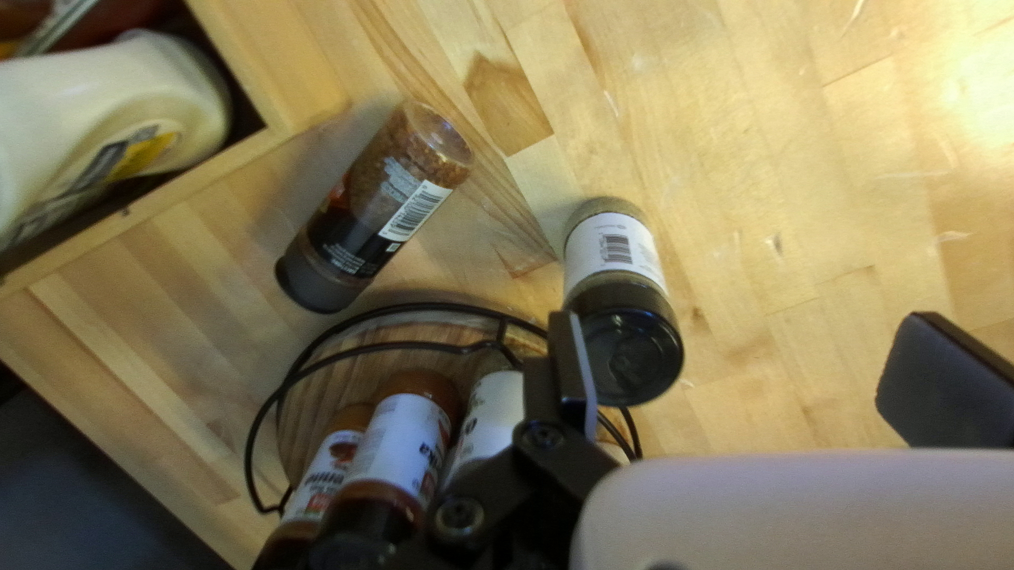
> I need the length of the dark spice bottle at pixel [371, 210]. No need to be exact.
About 12 cm
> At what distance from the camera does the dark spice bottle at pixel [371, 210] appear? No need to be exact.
About 25 cm
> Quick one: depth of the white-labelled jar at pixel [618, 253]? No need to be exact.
About 22 cm
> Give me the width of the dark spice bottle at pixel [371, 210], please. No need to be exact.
About 4 cm
